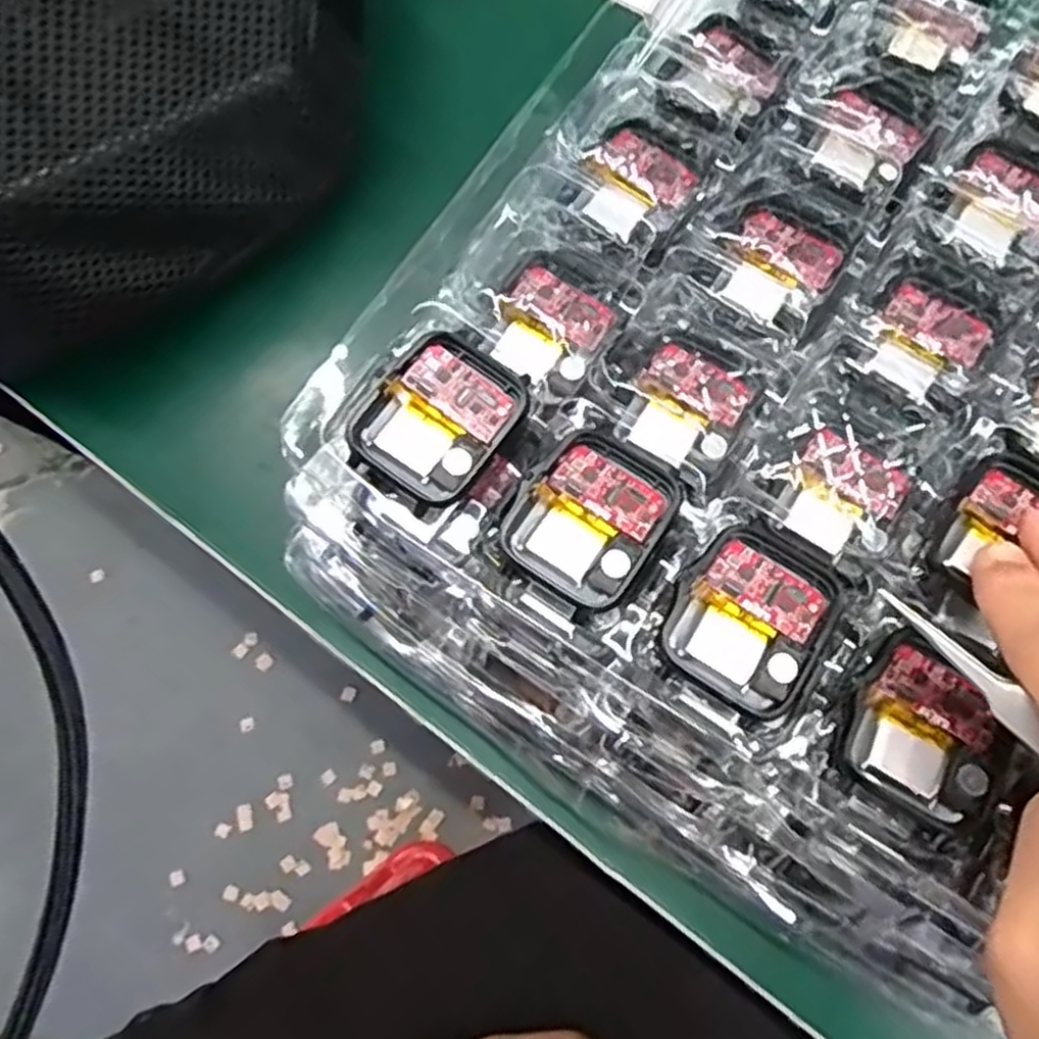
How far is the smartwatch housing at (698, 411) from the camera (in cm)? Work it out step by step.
Opposite edges: (635, 377), (736, 429)
Physical size ≈ 3.3 cm
Size in the image = √((736 − 635)² + (429 − 377)²) = 114 px
Focal length ≈ 810 px
Depth = focal length × physical size / size in the image = 810 × 3.3 / 114 = 23.4 cm
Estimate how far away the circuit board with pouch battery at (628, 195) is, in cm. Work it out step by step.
Opposite edges: (582, 153), (670, 225)
Physical size ≈ 3.5 cm
Size in the image = √((670 − 582)² + (225 − 153)²) = 114 px
Depth = focal length × physical size / size in the image = 810 × 3.5 / 114 = 24.9 cm
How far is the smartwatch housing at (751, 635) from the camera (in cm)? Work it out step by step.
Opposite edges: (791, 552), (711, 693)
Physical size ≈ 4.1 cm
Size in the image = √((791 − 711)² + (693 − 552)²) = 162 px
Depth = focal length × physical size / size in the image = 810 × 4.1 / 162 = 20.5 cm
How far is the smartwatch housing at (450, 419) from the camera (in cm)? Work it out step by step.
Opposite edges: (491, 358), (395, 483)
Physical size ≈ 4.3 cm
Size in the image = √((491 − 395)² + (483 − 358)²) = 158 px
Depth = focal length × physical size / size in the image = 810 × 4.3 / 158 = 22.0 cm
